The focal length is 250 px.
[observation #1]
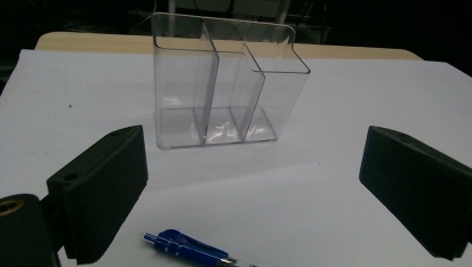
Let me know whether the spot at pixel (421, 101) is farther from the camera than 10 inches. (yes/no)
Yes.
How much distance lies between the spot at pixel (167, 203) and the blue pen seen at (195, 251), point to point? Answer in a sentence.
The direct distance between the spot at pixel (167, 203) and the blue pen seen at (195, 251) works out to 1.8 inches.
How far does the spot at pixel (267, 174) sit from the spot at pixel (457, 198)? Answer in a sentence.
A straight line from the spot at pixel (457, 198) to the spot at pixel (267, 174) would be 6.9 inches long.
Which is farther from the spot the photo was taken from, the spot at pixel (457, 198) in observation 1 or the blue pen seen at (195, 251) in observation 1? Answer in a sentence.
Of the spot at pixel (457, 198) in observation 1 and the blue pen seen at (195, 251) in observation 1, the more remote from the camera is the blue pen seen at (195, 251) in observation 1.
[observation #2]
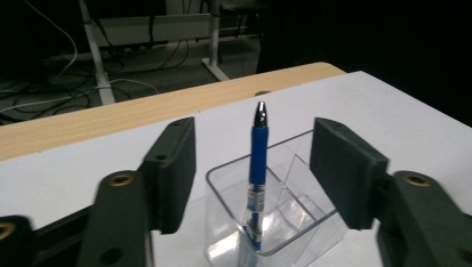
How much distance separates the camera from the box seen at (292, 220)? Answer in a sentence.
From the lens, the box seen at (292, 220) is about 9.6 inches away.
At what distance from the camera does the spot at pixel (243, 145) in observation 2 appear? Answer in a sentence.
From the look of it, the spot at pixel (243, 145) in observation 2 is 12.8 inches from the camera.
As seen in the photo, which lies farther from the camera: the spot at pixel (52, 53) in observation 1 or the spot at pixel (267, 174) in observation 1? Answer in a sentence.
Between the spot at pixel (52, 53) in observation 1 and the spot at pixel (267, 174) in observation 1, the more distant from the lens is the spot at pixel (52, 53) in observation 1.
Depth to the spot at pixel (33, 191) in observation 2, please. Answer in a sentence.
The spot at pixel (33, 191) in observation 2 appears at a camera distance of 9.7 inches.
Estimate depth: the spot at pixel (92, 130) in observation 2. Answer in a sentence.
From the look of it, the spot at pixel (92, 130) in observation 2 is 13.7 inches from the camera.
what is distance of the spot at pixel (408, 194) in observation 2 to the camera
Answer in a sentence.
The spot at pixel (408, 194) in observation 2 is at a depth of 2.4 inches.
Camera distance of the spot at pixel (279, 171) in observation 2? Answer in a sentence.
The camera sees the spot at pixel (279, 171) in observation 2 at a depth of 8.1 inches.
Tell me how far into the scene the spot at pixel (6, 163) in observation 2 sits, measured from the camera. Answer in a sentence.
The distance from the camera to the spot at pixel (6, 163) in observation 2 is 10.5 inches.
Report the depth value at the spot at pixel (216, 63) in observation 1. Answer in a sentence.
From where the picture was taken, the spot at pixel (216, 63) in observation 1 is about 7.4 inches away.
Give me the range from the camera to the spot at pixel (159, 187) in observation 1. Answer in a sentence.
Along the camera's viewing axis, the spot at pixel (159, 187) in observation 1 is 8.1 inches out.
